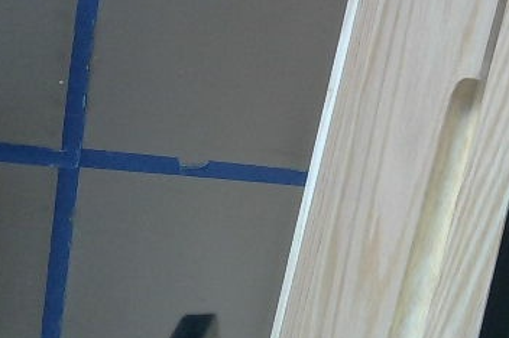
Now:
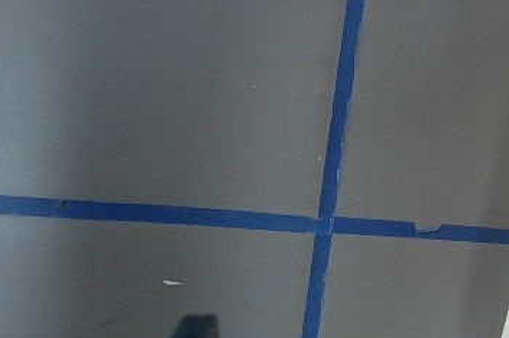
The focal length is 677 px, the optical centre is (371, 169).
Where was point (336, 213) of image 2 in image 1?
[83, 144]
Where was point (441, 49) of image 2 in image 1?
out of view
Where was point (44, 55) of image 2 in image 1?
out of view
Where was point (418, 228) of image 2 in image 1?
[183, 165]
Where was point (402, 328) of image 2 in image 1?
[168, 275]
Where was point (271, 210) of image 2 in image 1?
[3, 138]
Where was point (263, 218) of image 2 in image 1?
out of view
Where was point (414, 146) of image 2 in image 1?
[174, 74]
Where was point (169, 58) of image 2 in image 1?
out of view
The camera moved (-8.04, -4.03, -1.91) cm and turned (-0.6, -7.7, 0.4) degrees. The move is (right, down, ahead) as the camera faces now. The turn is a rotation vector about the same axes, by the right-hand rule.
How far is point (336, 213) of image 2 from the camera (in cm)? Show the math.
Same point in image 1: (83, 144)
Lens distortion: small
With the camera's turn undone = (83, 144) rotated by (0.6, 7.7, -0.4) degrees = (185, 140)
Parallax in x = 185 - 336 = -151 px
Pixels from centre = 185 - 371 = -186 px
Depth = (focal length * move right - pixels from centre * move ahead) / parallax = (677 * (-8.04) - (-186) * (-1.91)) / (-151) = (-5443.08 - 355.26) / (-151) = -5798.34 / (-151) = 38.4 cm
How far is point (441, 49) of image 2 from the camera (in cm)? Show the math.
Same point in image 1: out of view, so can't triangulate
Depth by eye: about 38.0 cm
